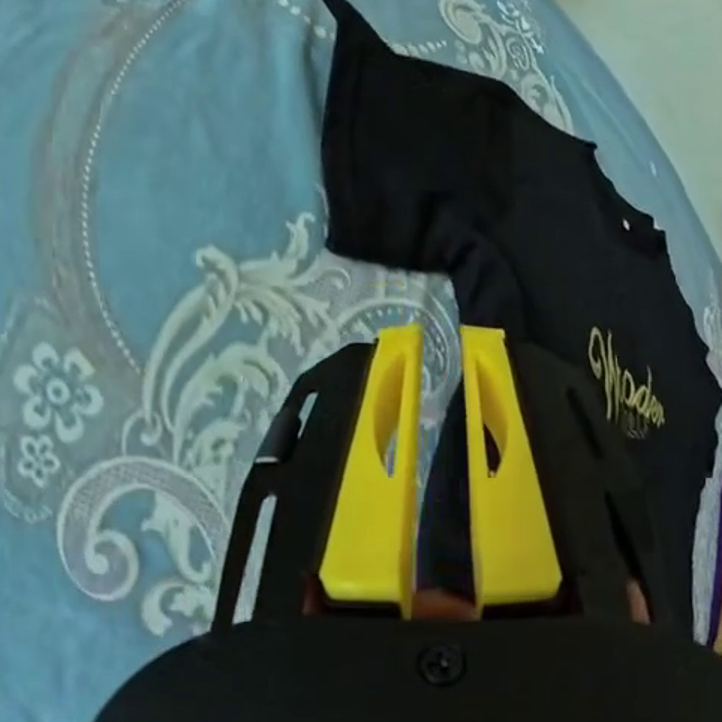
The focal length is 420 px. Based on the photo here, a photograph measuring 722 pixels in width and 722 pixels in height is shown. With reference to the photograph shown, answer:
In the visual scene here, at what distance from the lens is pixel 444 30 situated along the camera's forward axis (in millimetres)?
441

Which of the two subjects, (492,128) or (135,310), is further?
(492,128)

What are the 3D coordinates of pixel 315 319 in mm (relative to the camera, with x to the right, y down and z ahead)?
(-33, -29, 302)

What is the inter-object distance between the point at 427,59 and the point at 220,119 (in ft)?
0.934

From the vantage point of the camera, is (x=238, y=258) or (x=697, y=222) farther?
(x=697, y=222)

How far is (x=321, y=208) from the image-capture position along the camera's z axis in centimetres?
31.7

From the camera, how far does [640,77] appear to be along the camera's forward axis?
739 millimetres

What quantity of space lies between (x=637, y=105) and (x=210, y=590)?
1.284m

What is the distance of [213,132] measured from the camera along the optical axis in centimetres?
27.5

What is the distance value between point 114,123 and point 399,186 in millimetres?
231

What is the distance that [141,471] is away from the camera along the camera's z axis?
227 millimetres

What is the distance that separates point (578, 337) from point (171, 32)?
54.6cm

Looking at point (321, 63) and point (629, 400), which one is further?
point (629, 400)

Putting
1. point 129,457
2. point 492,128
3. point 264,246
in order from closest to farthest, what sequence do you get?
point 129,457, point 264,246, point 492,128

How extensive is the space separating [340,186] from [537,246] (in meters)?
0.263

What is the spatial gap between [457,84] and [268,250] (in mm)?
318

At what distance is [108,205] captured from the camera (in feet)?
0.766

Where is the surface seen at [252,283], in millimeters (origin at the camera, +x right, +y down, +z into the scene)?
(-75, -51, 281)

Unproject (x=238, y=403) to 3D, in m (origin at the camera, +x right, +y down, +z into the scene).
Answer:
(-0.078, 0.027, 0.264)

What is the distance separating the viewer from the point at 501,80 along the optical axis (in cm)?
49.0

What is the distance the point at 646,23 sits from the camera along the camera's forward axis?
614 mm

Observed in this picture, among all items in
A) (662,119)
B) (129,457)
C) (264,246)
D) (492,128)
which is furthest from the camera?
(662,119)

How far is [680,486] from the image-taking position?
2.007ft
